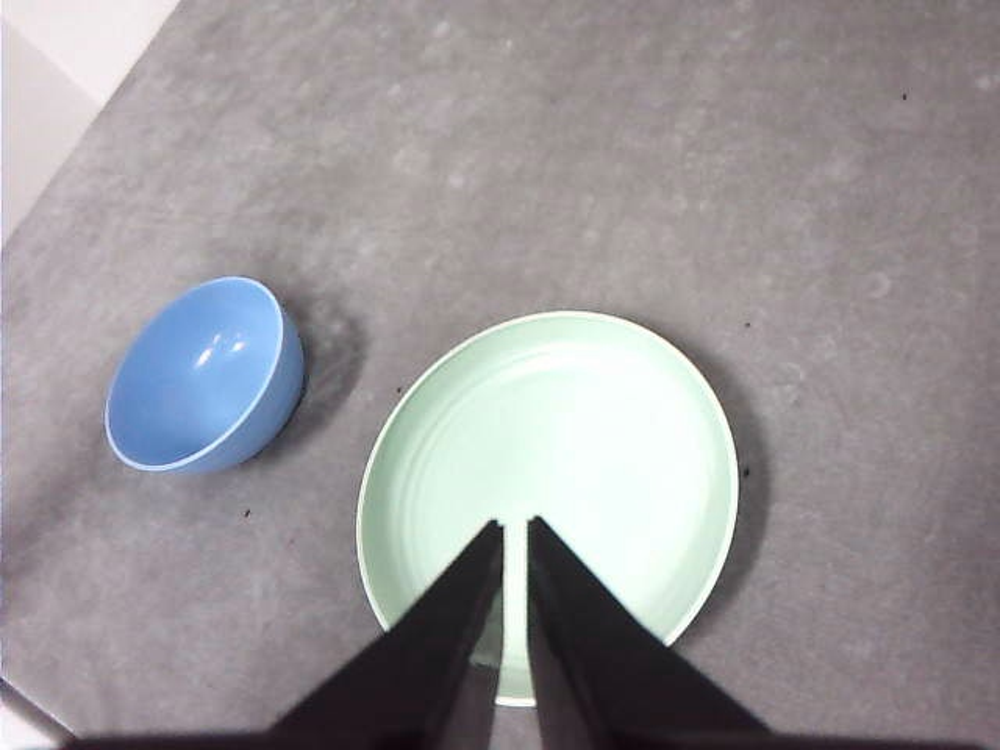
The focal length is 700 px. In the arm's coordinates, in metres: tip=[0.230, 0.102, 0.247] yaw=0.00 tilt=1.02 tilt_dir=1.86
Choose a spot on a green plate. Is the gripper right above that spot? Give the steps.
Green plate: at (546, 467)
Going straight down, the gripper lands at: (738, 719)
Error right in the picture: about -0.077 m
Error up in the picture: about 0.122 m
Picture right, in the arm's axes = (cos(yaw), sin(yaw)) = (cos(0.00), sin(0.00)) = (1.000, 0.000)
Picture up, in the arm's axes = (-sin(yaw), cos(yaw)) = (0.000, 1.000)
Move = error right * picture right + error up * picture up = -0.077 * (1.000, 0.000) + 0.122 * (0.000, 1.000) = (-0.077, 0.122) m
Target = tip + move = (0.230, 0.102) + (-0.077, 0.122) = (0.153, 0.224) m
Distance to move = sqrt((-0.077)^2 + 0.122^2) = 0.144 m
Lined up (within 0.02 m)? 0.144 >= 0.02, so no
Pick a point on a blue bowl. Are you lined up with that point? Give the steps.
Blue bowl: at (203, 375)
Going straight down, the gripper lands at: (738, 719)
Error right in the picture: about -0.324 m
Error up in the picture: about 0.229 m
Picture right, in the arm's axes = (cos(yaw), sin(yaw)) = (cos(0.00), sin(0.00)) = (1.000, 0.000)
Picture up, in the arm's axes = (-sin(yaw), cos(yaw)) = (0.000, 1.000)
Move = error right * picture right + error up * picture up = -0.324 * (1.000, 0.000) + 0.229 * (0.000, 1.000) = (-0.324, 0.229) m
Target = tip + move = (0.230, 0.102) + (-0.324, 0.229) = (-0.094, 0.331) m
Distance to move = sqrt((-0.324)^2 + 0.229^2) = 0.397 m
Lined up (within 0.02 m)? 0.397 >= 0.02, so no
